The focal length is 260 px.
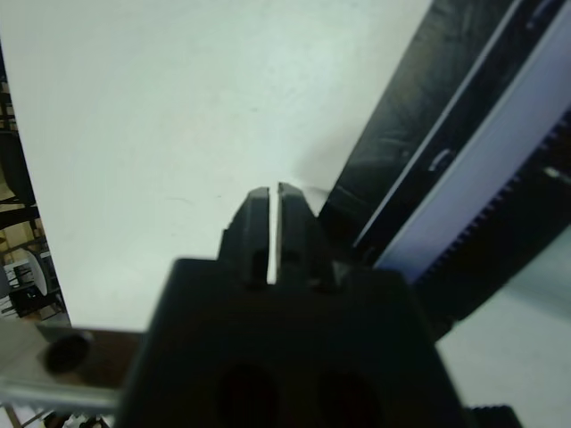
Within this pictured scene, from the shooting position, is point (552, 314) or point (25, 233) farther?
point (25, 233)

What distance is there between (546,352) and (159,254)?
0.224 metres

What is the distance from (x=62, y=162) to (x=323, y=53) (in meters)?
0.295

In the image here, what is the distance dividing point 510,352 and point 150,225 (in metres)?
0.219

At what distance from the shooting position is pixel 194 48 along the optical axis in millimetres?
135

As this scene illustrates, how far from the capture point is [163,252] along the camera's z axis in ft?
0.678

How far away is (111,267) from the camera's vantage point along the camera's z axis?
0.274 meters

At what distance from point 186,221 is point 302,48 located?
0.124 metres

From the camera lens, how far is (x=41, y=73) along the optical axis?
0.803ft

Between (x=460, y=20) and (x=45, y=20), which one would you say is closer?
(x=460, y=20)

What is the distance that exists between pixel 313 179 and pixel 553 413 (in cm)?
12.9

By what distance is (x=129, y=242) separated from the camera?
23.4cm

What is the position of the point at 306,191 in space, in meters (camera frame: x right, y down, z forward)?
(0.016, -0.011, 0.121)

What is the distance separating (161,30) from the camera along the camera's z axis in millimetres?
145

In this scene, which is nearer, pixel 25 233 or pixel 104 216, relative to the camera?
pixel 104 216

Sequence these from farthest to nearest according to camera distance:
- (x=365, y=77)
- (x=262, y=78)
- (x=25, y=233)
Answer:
(x=25, y=233) > (x=262, y=78) > (x=365, y=77)

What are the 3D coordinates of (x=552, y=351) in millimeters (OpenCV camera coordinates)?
(97, 47, 86)

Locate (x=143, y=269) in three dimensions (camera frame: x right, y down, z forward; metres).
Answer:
(-0.115, 0.048, 0.234)

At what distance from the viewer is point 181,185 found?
17.1 centimetres

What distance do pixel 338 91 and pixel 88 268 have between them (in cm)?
34.5

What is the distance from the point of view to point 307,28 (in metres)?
0.101

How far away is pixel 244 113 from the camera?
0.128m

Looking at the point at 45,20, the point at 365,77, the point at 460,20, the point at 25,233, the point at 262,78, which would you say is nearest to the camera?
the point at 460,20
